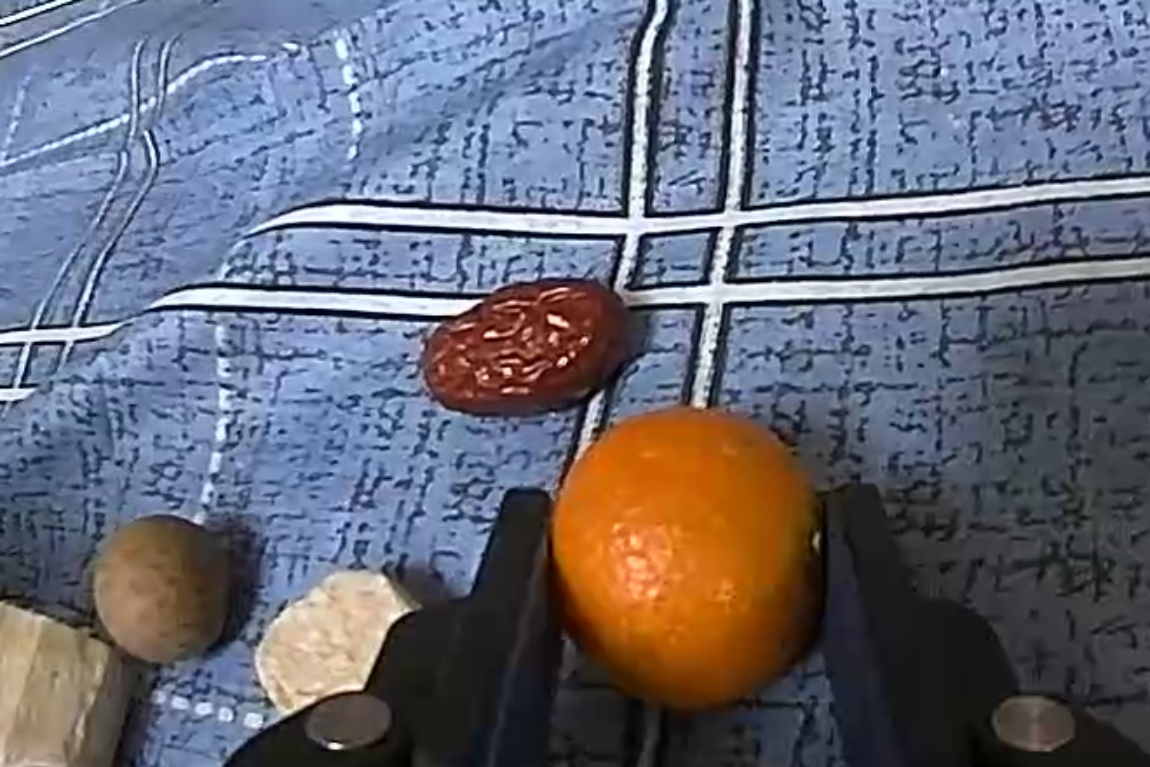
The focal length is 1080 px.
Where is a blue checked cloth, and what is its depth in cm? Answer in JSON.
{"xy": [1105, 93], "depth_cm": 14.5}
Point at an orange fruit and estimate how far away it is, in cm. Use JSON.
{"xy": [678, 534], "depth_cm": 9.8}
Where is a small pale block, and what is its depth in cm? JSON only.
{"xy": [40, 691], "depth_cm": 11.9}
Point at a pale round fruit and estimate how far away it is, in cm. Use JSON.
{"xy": [155, 572], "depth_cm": 13.0}
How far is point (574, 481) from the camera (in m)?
0.104
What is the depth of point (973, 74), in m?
0.154
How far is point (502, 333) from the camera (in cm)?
13.9
